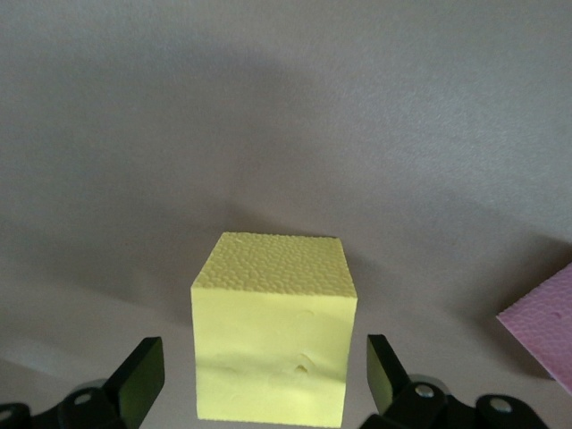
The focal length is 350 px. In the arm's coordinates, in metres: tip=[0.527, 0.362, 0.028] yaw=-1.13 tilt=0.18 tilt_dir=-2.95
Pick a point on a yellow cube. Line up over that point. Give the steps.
Yellow cube: at (272, 305)
Spot straight below the gripper: (265, 341)
Gap right in the picture ≈ 0.006 m
Gap up in the picture ≈ 0.037 m
Picture right, in the arm's axes = (cos(yaw), sin(yaw)) = (cos(-1.13), sin(-1.13)) = (0.427, -0.904)
Picture up, in the arm's axes = (-sin(yaw), cos(yaw)) = (0.904, 0.427)
Move = gap right · picture right + gap up · picture up = 0.006 · (0.427, -0.904) + 0.037 · (0.904, 0.427) = (0.036, 0.010) m
Target = tip + move = (0.527, 0.362) + (0.036, 0.010) = (0.563, 0.372) m
Distance to move = √(0.036² + 0.010²) = 0.037 m
Already lined up (within 0.02 m)? 0.037 ≥ 0.02, so no
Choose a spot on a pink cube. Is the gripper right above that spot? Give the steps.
Pink cube: at (545, 326)
Spot straight below the gripper: (265, 341)
Gap right in the picture ≈ 0.136 m
Gap up in the picture ≈ 0.003 m
Picture right, in the arm's axes = (cos(yaw), sin(yaw)) = (cos(-1.13), sin(-1.13)) = (0.427, -0.904)
Picture up, in the arm's axes = (-sin(yaw), cos(yaw)) = (0.904, 0.427)
Move = gap right · picture right + gap up · picture up = 0.136 · (0.427, -0.904) + 0.003 · (0.904, 0.427) = (0.061, -0.122) m
Target = tip + move = (0.527, 0.362) + (0.061, -0.122) = (0.588, 0.240) m
Distance to move = √(0.061² + (-0.122)²) = 0.136 m
Lined up (within 0.02 m)? 0.136 ≥ 0.02, so no
